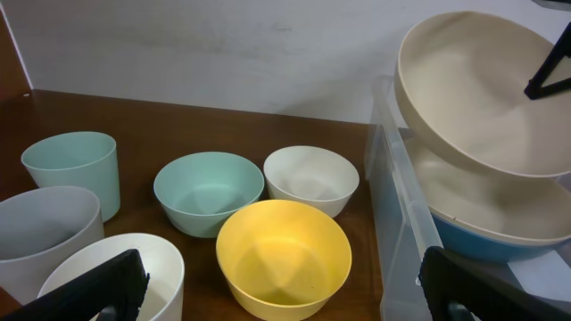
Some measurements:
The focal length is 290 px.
The white cup at x=50, y=217 gets reached by a sideways scan starting at the image centre if the scan goes which way, right or left?
Answer: left
In a sideways sweep starting at the far left edge of the camera view, does the gripper line up with the mint cup at x=70, y=160 after or before its current spot?
Answer: before
If paint floods the photo upward from the bottom, does the mint cup at x=70, y=160 stay clear of it longer than the white cup at x=50, y=217?
Answer: yes
